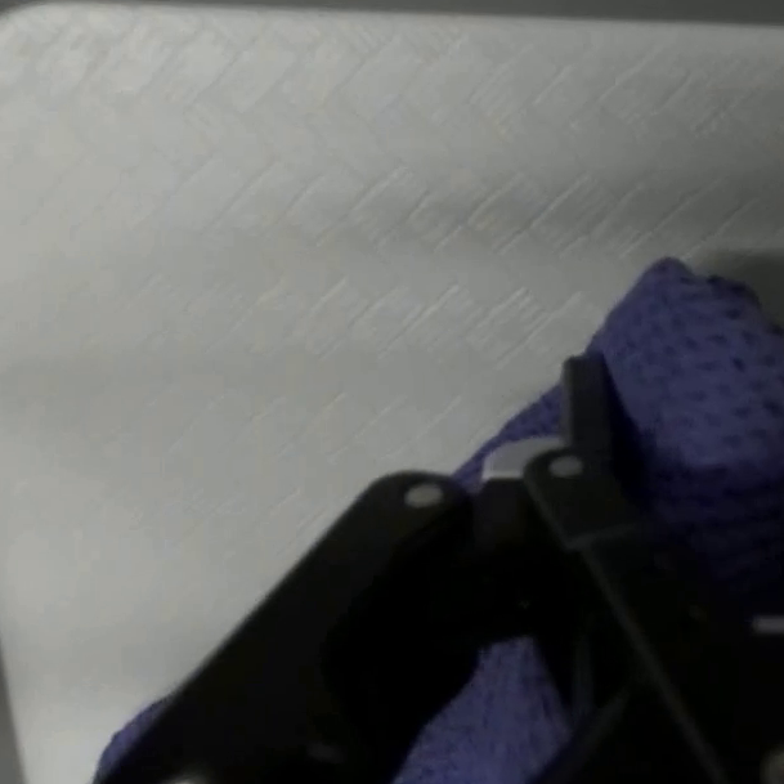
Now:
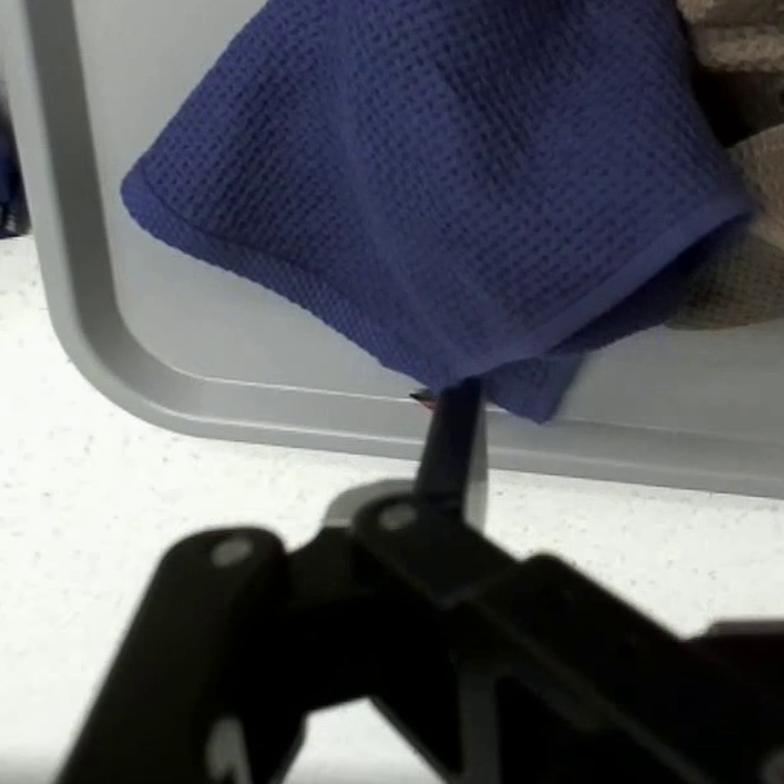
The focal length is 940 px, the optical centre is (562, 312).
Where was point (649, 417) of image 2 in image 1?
out of view
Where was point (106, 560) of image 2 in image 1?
out of view
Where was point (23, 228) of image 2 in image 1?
out of view
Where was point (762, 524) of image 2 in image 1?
out of view
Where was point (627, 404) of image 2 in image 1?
out of view
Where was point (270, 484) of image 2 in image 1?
out of view
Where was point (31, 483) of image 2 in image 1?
out of view
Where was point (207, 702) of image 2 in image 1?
on the gripper
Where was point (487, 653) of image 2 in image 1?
on the gripper
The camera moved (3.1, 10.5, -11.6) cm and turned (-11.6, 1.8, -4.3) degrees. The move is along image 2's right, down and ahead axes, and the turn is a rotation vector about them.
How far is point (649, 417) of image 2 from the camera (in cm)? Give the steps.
In image 1: out of view, so can't triangulate
Depth by eye ≈ 40.5 cm
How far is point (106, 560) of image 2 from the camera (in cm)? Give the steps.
In image 1: out of view, so can't triangulate
Depth by eye ≈ 45.9 cm
